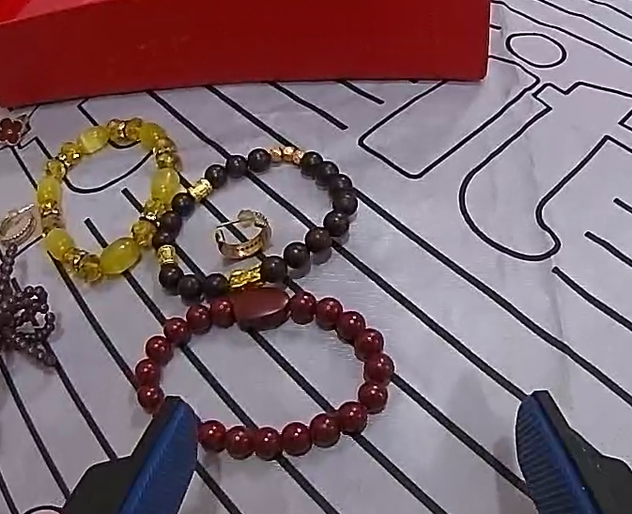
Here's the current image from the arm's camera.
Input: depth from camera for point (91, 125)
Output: Approx. 24.2 cm.
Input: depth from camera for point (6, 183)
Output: Approx. 23.1 cm.
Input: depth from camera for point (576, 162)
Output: Approx. 18.3 cm.
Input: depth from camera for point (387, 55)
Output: Approx. 21.0 cm.
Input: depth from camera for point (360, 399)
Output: Approx. 14.6 cm.
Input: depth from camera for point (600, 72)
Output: Approx. 20.9 cm.
